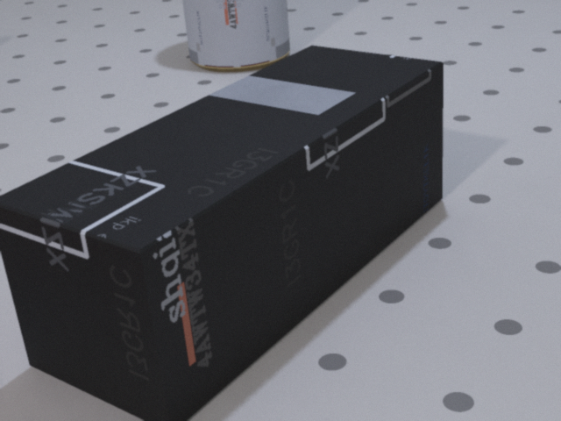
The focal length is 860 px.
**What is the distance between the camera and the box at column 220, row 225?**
It's about 27.1 cm away.

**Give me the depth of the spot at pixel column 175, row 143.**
31.4 cm or so.

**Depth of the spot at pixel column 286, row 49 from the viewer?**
The spot at pixel column 286, row 49 sits about 61.8 cm away.

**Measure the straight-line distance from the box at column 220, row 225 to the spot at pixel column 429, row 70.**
It's about 14.2 cm.

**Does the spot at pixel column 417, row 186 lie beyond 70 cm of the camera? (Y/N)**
N

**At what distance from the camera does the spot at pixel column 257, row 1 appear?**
Roughly 58.4 cm.

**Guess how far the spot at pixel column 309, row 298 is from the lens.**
Depth: 32.6 cm.

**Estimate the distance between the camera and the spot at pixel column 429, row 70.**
The camera is 36.7 cm from the spot at pixel column 429, row 70.

